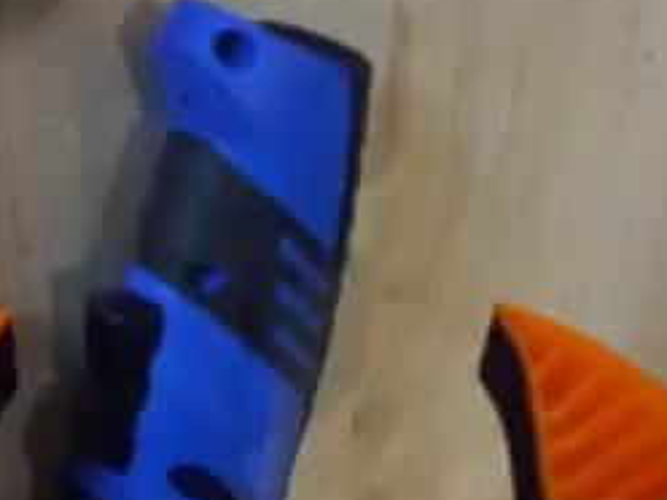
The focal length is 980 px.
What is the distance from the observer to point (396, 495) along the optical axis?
0.298 m

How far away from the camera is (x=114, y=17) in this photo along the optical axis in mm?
187

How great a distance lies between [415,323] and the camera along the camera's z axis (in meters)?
0.276

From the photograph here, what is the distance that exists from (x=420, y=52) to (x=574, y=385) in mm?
96

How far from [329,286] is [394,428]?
101mm

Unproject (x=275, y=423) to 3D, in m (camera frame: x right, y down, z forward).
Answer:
(-0.012, 0.035, 0.195)

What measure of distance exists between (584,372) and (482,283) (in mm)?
105

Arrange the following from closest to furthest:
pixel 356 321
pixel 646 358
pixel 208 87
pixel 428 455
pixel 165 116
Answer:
pixel 208 87, pixel 165 116, pixel 356 321, pixel 428 455, pixel 646 358

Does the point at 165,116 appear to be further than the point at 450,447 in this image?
No

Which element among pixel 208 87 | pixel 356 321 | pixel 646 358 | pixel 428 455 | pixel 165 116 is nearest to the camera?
pixel 208 87

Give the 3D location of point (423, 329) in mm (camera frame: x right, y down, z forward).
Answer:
(25, 22, 279)

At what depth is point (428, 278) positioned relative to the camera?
27.3 cm

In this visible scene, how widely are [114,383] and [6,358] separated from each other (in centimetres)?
2.1

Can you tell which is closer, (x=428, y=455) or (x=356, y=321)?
(x=356, y=321)

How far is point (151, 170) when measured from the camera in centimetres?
20.3

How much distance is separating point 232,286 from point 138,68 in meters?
0.048

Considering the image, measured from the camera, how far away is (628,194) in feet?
1.052

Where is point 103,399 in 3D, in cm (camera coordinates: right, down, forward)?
(-4.5, 2.9, 18.9)

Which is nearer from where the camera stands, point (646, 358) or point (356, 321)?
point (356, 321)

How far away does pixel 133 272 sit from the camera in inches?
7.36

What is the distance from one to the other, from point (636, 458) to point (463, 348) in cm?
12.3

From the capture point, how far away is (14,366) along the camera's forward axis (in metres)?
0.185

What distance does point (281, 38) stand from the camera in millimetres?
176
